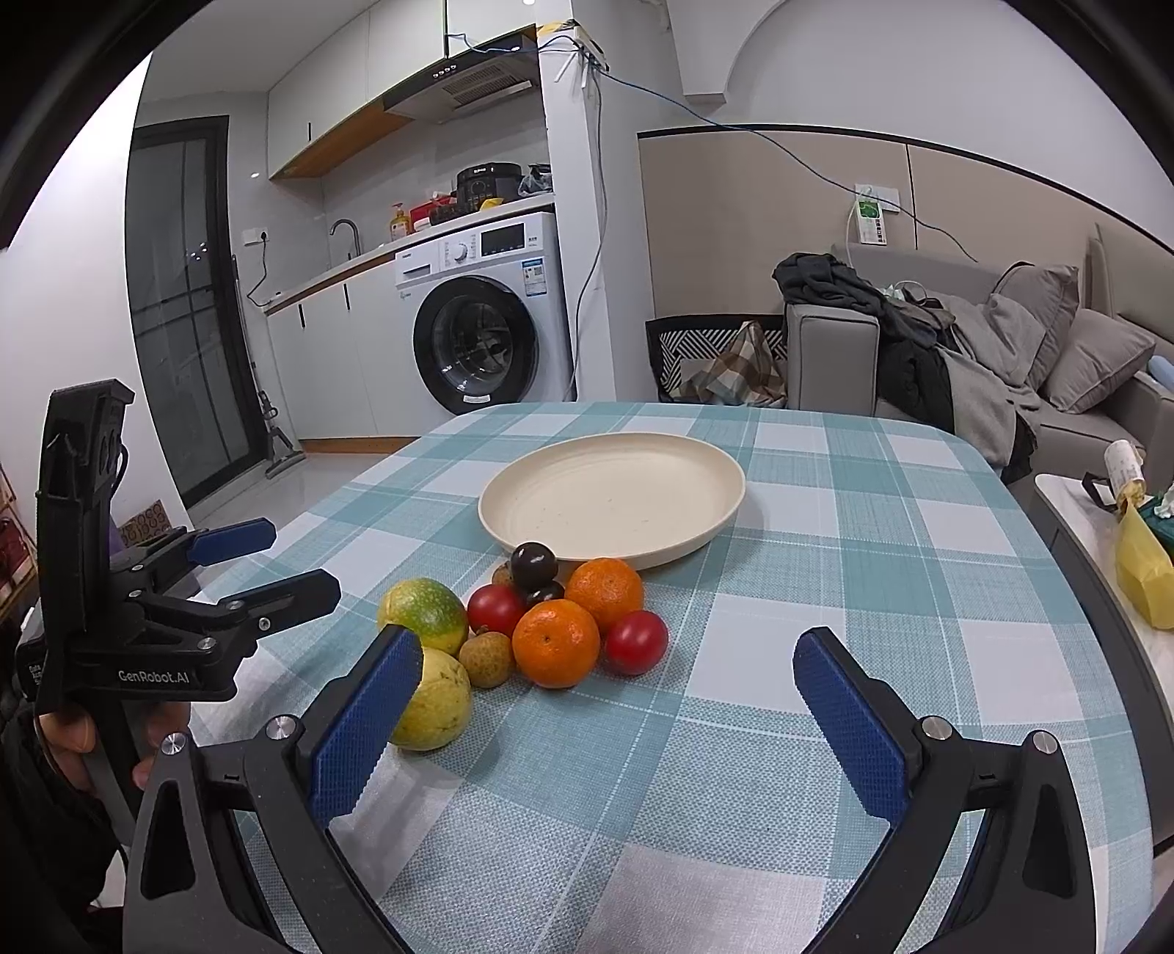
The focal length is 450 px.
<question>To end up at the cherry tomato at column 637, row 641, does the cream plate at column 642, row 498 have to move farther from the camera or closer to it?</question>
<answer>closer</answer>
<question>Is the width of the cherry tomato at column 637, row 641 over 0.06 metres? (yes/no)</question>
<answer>no</answer>
